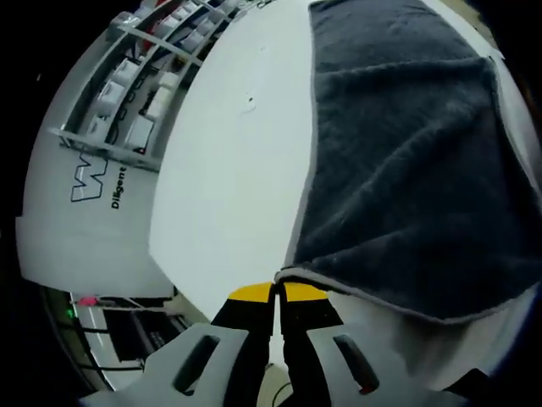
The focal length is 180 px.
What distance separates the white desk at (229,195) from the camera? About 12.8 inches.
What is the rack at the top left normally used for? It is used for storing and organizing items.
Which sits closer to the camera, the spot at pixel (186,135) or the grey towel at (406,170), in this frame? The grey towel at (406,170).
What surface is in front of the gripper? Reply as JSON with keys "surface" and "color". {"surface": "table", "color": "white"}
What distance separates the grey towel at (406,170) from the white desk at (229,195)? About 11.2 inches.
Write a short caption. Robot gripper at the corner of a dark grey cloth
